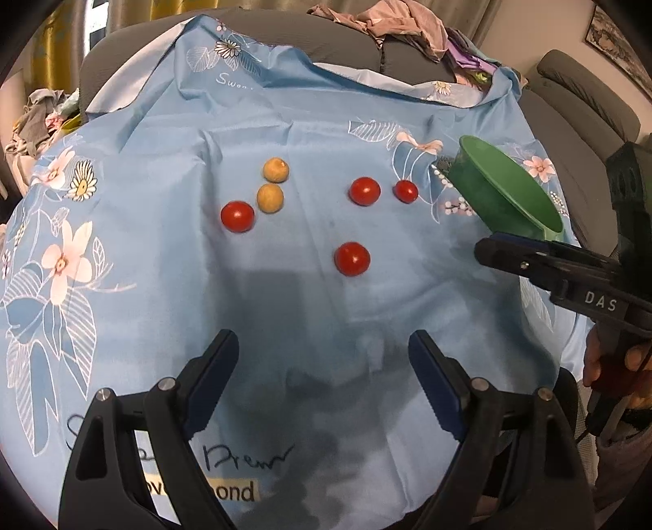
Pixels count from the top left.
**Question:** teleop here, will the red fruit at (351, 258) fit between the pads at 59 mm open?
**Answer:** Yep

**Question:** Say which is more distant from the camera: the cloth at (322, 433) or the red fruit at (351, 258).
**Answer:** The red fruit

